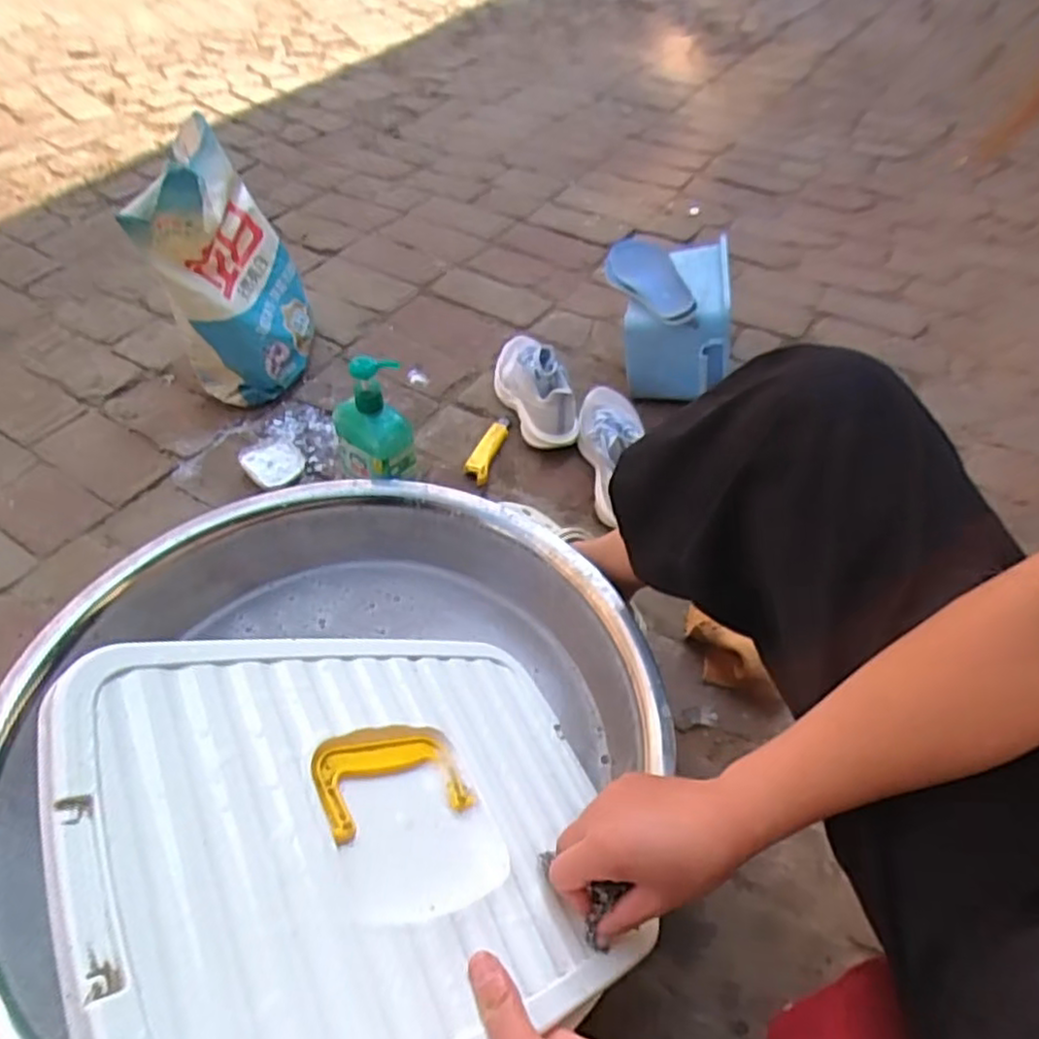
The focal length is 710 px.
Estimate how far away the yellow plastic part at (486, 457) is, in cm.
107.9
